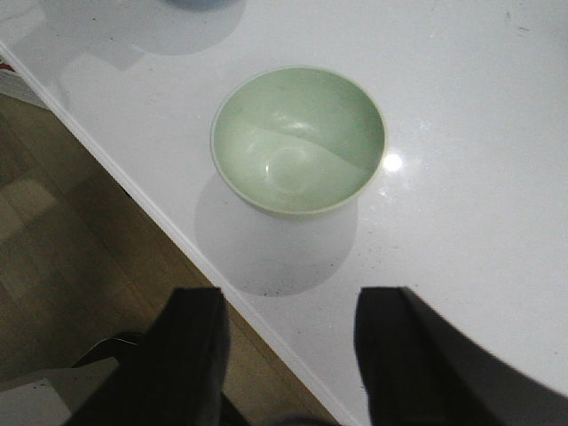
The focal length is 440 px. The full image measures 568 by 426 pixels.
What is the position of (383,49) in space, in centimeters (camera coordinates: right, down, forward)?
(10.5, -15.7, 45.0)

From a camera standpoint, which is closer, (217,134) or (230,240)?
(217,134)

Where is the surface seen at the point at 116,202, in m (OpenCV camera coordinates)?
(-0.500, 0.000, 1.334)

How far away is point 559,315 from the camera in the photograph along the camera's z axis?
0.332m

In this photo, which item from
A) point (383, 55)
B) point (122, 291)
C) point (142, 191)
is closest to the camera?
point (142, 191)

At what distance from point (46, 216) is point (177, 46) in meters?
1.072

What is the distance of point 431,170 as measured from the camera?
0.387m

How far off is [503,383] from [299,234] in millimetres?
292

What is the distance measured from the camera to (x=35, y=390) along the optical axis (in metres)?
0.701

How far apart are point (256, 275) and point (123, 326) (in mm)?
963

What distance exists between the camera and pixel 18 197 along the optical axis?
135.3cm

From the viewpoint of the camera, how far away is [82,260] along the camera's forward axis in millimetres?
1263

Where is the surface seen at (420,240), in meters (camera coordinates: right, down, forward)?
(0.114, 0.031, 0.359)

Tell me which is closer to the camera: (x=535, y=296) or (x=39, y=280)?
(x=535, y=296)

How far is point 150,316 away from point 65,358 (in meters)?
0.234

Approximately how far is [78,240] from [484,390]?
53.96 inches

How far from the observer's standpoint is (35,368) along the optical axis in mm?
1138

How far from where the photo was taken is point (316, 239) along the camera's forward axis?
0.361 m

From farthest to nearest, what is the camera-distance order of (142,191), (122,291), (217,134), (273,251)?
(122,291) → (142,191) → (273,251) → (217,134)

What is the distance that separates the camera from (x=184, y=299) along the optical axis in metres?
0.104

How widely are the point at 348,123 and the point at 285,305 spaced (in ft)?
0.517

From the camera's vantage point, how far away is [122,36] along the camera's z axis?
46.2 cm

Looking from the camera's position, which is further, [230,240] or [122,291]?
[122,291]
